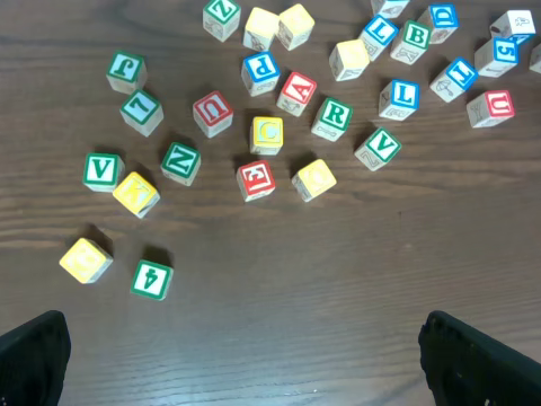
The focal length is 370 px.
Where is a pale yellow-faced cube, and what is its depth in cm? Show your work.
Position in the image: (263, 23)
Opposite edges: (245, 24), (274, 35)
Span in the image = √((274 − 245)² + (35 − 24)²) = 31 px
Actual span ≈ 3.2 cm
Distance = focal length × actual span ÷ span in the image = 370 × 3.2 ÷ 31 = 38.2 cm
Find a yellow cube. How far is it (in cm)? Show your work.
Position in the image: (138, 195)
Opposite edges: (123, 181), (150, 208)
Span in the image = √((150 − 123)² + (208 − 181)²) = 38 px
Actual span ≈ 3.5 cm
Distance = focal length × actual span ÷ span in the image = 370 × 3.5 ÷ 38 = 34.1 cm
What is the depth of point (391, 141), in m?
0.377
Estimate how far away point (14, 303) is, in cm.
34.1
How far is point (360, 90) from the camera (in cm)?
41.9
